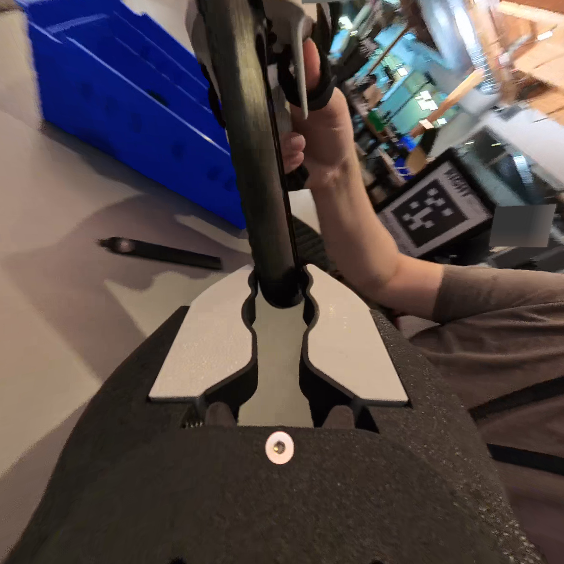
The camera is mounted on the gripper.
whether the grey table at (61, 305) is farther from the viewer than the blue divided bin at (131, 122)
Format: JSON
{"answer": false}
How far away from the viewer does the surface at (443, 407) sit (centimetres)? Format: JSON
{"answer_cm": 6.2}
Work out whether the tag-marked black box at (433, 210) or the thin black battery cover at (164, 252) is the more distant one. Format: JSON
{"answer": "tag-marked black box"}
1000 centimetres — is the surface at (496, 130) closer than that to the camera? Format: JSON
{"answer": true}
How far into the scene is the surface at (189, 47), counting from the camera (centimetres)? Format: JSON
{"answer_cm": 70.4}
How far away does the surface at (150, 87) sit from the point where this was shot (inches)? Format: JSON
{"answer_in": 15.3}
